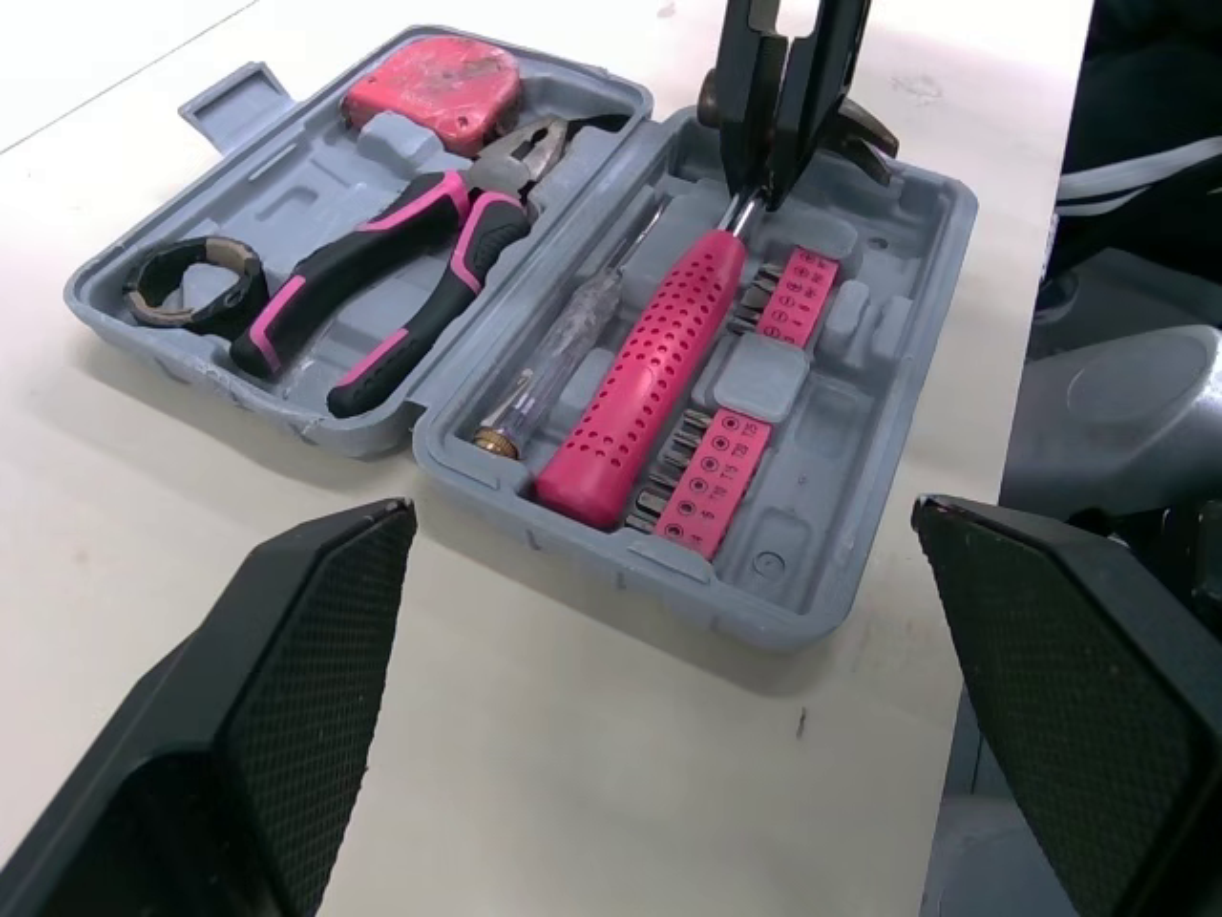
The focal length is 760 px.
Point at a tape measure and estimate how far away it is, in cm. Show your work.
Pixel: (442, 75)
Edges: (371, 71), (515, 109)
Apparent size = √((515 - 371)² + (109 - 71)²) = 149 px
Real size ≈ 6.1 cm
Depth = focal length × real size / apparent size = 760 × 6.1 / 149 = 31.1 cm
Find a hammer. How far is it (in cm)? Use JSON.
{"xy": [657, 373], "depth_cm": 21.5}
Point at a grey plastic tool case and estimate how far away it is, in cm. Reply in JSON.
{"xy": [841, 556], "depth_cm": 18.2}
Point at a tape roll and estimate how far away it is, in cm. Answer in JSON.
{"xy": [153, 291], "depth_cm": 24.2}
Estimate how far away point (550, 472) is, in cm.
19.7
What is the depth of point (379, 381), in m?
0.216
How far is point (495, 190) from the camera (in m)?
0.266
